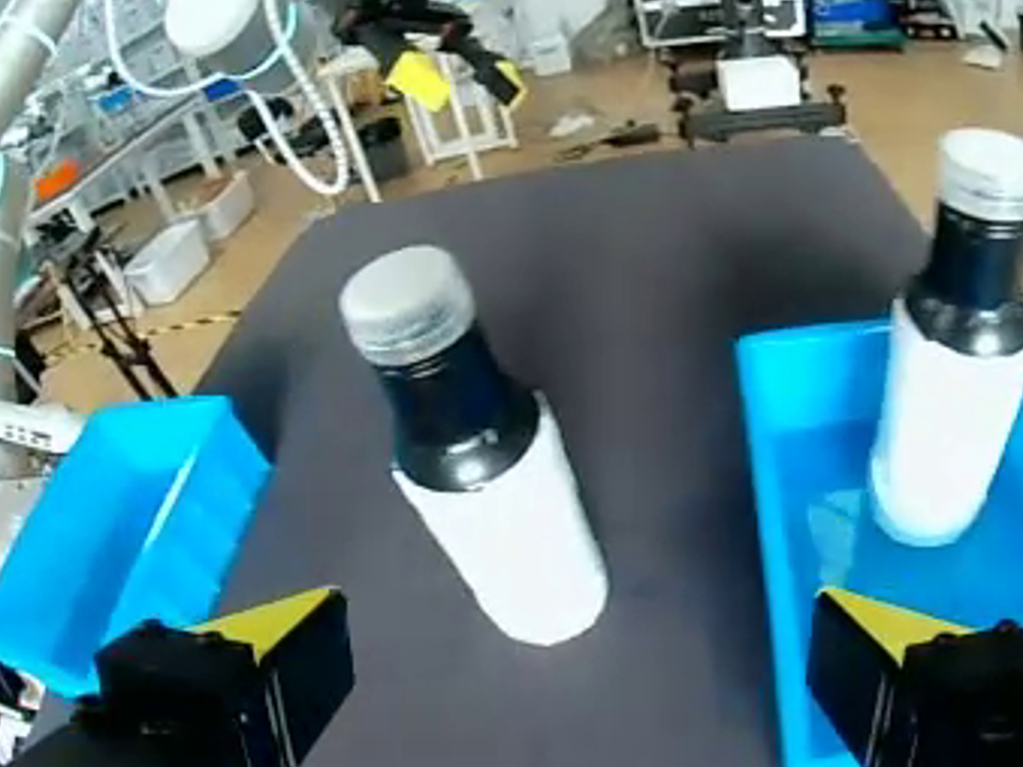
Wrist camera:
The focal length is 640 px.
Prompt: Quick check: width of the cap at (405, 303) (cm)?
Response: 3.9cm

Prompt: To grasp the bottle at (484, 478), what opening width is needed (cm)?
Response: 6.3cm

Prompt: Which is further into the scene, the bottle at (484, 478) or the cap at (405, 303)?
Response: The bottle

